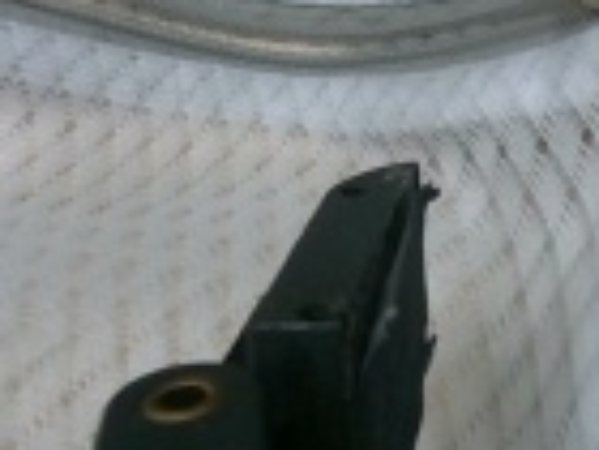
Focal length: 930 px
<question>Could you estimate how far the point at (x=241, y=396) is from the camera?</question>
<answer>0.065 meters.</answer>
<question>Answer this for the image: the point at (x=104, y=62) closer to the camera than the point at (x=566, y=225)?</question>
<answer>No.</answer>
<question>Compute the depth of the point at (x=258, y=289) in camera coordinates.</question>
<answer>0.119 meters.</answer>
